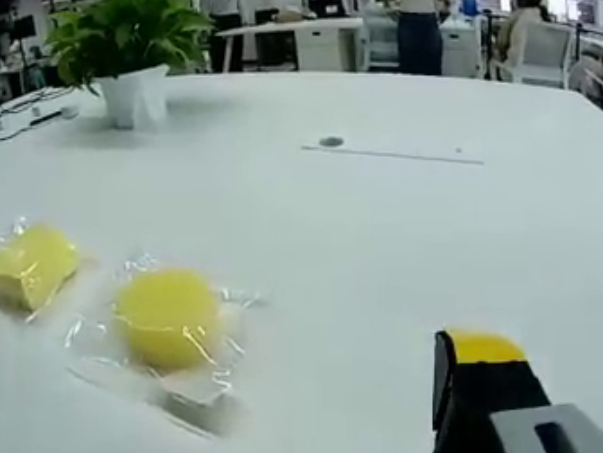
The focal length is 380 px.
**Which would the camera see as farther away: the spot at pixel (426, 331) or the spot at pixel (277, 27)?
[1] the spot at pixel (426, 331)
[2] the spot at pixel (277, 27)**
2

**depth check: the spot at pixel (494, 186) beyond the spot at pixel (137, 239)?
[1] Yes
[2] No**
1

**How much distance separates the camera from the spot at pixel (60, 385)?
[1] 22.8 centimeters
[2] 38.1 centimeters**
1

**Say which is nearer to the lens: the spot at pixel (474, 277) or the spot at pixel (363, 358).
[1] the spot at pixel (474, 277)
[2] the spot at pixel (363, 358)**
2

